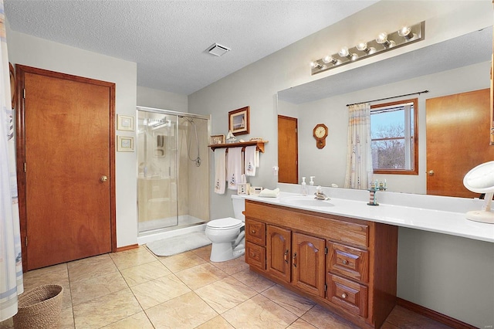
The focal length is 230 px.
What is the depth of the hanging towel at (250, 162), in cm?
292.4
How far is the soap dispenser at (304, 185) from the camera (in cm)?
235.2
